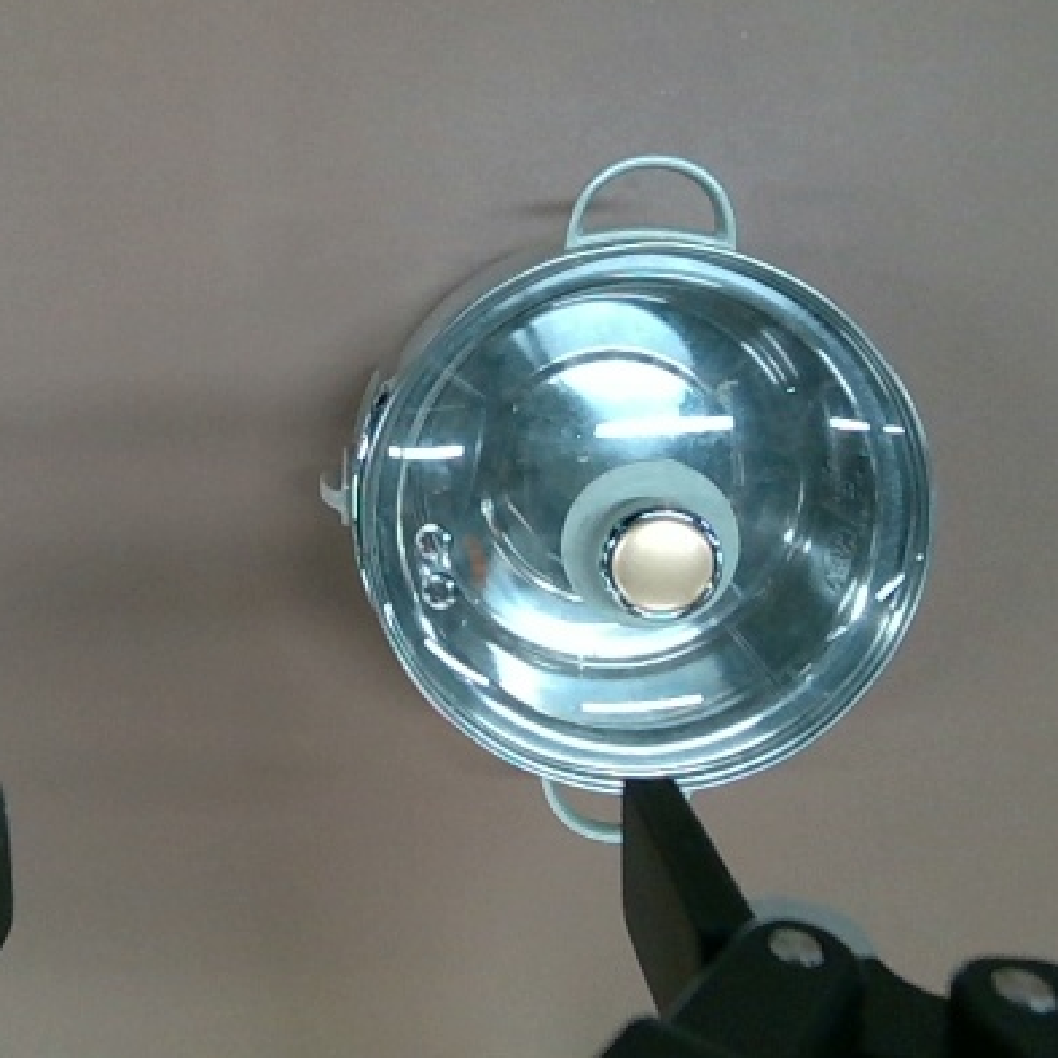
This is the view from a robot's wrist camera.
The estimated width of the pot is 0.244 m.
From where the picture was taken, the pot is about 0.389 m away.
